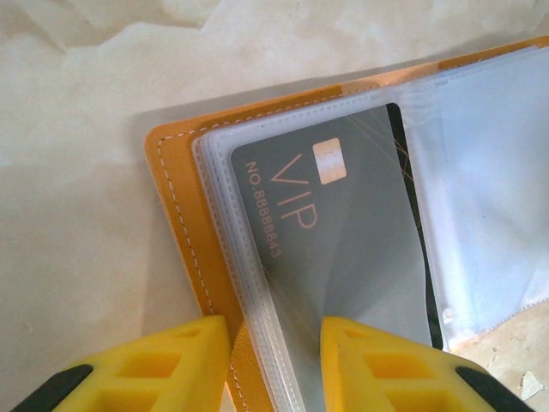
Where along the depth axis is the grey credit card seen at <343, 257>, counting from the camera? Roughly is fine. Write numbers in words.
four inches

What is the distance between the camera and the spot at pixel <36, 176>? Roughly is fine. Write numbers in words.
three inches

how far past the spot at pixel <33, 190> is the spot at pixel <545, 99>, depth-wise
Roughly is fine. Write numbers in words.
two inches

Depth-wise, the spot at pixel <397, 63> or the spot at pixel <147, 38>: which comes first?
the spot at pixel <147, 38>

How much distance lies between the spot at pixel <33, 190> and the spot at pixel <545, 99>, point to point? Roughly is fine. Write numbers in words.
seven inches

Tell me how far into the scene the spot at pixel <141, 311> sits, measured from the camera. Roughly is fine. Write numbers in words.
three inches

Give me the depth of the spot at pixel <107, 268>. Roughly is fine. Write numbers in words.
three inches

